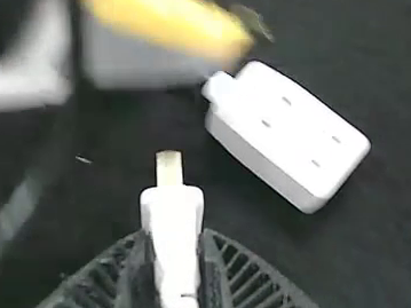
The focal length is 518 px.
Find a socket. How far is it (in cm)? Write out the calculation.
Position in the image: (290, 134)
Edge pixels: (246, 168), (307, 92)
Apparent size = sqrt((307 - 246)^2 + (168 - 92)^2) = 97 px
Real size: about 3.2 cm
Distance from the camera = focal length * real size / apparent size = 518 * 3.2 / 97 = 17.1 cm
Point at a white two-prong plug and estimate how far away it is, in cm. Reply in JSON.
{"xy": [171, 207], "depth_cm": 12.3}
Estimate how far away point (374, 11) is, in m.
0.212
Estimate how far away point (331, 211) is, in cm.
18.0
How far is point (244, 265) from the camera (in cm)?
11.6
